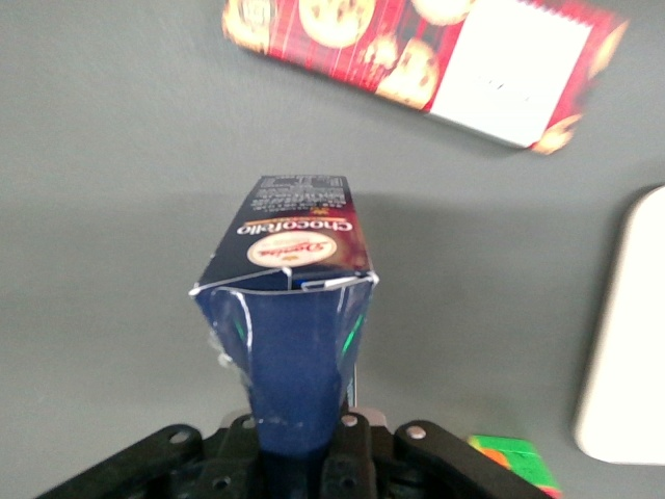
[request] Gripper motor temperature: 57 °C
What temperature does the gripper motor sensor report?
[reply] 57 °C
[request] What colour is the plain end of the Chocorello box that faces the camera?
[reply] Dark blue
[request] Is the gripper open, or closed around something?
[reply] Closed around a box
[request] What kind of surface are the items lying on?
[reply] They are on a plain, smooth grey surface.
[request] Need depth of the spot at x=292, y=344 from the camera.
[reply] roughly 91 mm
